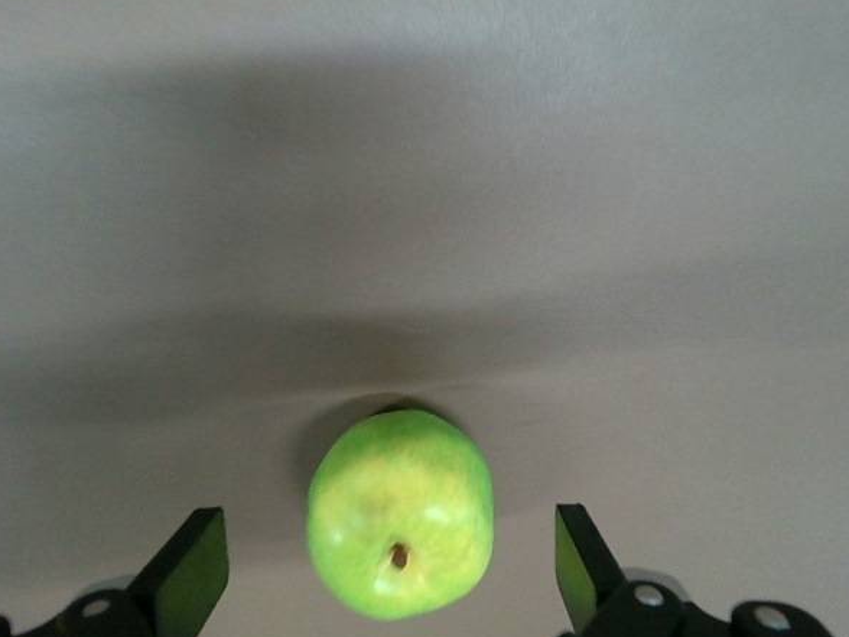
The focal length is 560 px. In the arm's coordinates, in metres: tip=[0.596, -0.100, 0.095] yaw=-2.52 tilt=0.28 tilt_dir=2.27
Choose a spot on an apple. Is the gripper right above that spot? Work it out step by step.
Apple: pixel (400, 526)
Going straight down, the gripper lands at: (396, 360)
Offset right in the picture ≈ 0.001 m
Offset up in the picture ≈ -0.039 m
Picture right, in the arm's axes = (cos(yaw), sin(yaw)) = (cos(-2.52), sin(-2.52)) = (-0.813, -0.582)
Picture up, in the arm's axes = (-sin(yaw), cos(yaw)) = (0.582, -0.813)
Move = offset right × picture right + offset up × picture up = 0.001 × (-0.813, -0.582) + (-0.039) × (0.582, -0.813) = (-0.024, 0.031) m
Goal = tip + move = (0.596, -0.100) + (-0.024, 0.031) = (0.572, -0.069) m
Length of the move = √((-0.024)² + 0.031²) = 0.039 m
Lined up (within 0.02 m)? 0.039 ≥ 0.02, so no
